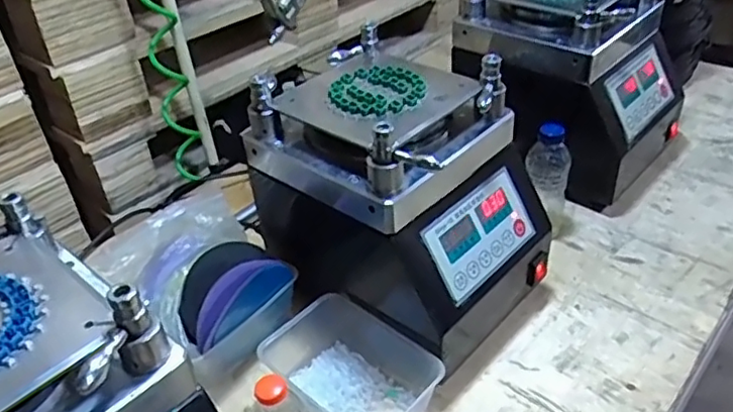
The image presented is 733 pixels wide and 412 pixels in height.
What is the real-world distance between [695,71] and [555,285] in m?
0.648

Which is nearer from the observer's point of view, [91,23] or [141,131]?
[91,23]

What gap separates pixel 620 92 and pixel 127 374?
71.6cm

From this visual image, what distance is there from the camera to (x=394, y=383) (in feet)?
2.296

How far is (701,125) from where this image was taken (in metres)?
1.097

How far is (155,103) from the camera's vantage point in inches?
41.68

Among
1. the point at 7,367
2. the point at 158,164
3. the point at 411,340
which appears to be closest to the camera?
the point at 7,367

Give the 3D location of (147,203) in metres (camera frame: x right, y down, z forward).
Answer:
(-0.385, -0.004, 1.115)

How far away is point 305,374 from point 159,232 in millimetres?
229

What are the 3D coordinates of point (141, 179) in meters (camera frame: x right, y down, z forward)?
(-0.385, -0.046, 1.087)

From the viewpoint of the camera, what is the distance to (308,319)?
2.421 ft

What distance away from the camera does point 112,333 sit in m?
0.425

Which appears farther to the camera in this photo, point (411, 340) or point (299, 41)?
point (299, 41)

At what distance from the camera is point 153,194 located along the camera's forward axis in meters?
1.118

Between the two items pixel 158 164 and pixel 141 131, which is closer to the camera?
pixel 141 131

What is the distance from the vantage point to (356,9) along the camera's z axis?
146.0cm

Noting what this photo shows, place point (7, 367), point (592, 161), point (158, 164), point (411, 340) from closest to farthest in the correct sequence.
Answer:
point (7, 367) → point (411, 340) → point (592, 161) → point (158, 164)

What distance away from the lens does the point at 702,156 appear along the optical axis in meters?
1.028

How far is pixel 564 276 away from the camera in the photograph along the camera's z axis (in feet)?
2.706

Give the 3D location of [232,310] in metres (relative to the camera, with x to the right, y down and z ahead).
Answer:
(-0.144, 0.112, 0.682)

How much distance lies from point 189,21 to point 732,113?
3.115 ft

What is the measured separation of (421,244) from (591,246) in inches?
13.86

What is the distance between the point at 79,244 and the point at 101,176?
0.407 ft
